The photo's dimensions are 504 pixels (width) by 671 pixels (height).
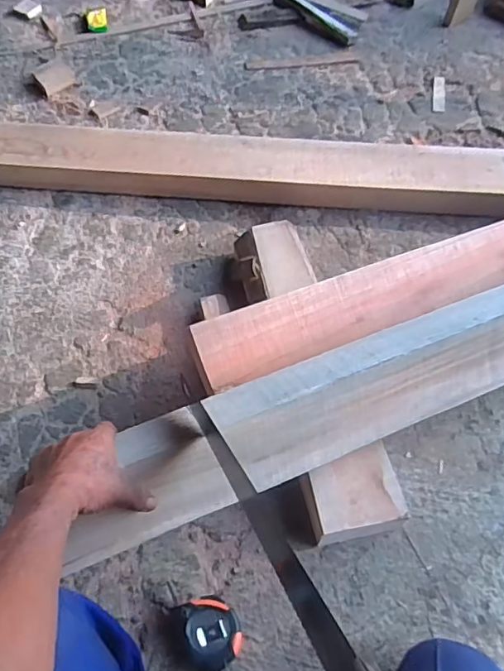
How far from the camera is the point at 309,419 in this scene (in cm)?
65.4

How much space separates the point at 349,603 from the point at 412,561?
105mm

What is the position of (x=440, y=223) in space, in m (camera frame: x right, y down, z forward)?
(0.353, -0.209, 1.056)

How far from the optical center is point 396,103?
4.133 ft

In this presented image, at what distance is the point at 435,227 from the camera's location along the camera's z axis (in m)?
1.052

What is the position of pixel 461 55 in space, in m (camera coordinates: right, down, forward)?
(0.488, -0.655, 1.338)

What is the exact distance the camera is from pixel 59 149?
1.051 meters

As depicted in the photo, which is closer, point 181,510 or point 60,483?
point 60,483

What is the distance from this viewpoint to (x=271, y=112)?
1228 millimetres

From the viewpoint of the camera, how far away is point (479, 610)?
2.295 feet

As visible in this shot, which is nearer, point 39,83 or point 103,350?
point 103,350

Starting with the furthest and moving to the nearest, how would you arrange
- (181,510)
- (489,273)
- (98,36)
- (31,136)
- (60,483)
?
1. (98,36)
2. (31,136)
3. (489,273)
4. (181,510)
5. (60,483)

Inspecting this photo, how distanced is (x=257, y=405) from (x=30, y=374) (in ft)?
1.434

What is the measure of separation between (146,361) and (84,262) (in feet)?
0.816

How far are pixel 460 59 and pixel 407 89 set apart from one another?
16.3 cm

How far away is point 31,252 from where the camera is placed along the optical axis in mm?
992

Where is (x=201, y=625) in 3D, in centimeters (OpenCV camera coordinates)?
(-6.2, 35.5, 64.1)

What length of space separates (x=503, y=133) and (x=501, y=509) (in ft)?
2.716

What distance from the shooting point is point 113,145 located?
41.64 inches

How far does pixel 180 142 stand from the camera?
106.6 cm

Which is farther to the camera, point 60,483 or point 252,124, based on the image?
point 252,124

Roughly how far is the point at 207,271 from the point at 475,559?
24.37 inches

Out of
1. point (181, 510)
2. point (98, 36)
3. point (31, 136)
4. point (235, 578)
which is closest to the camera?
point (181, 510)
